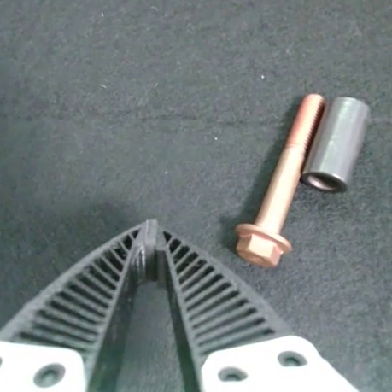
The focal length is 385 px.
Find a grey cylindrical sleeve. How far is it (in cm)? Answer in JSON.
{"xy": [335, 145], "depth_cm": 14.4}
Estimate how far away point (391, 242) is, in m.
0.144
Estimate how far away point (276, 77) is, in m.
0.172
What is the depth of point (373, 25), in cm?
17.5
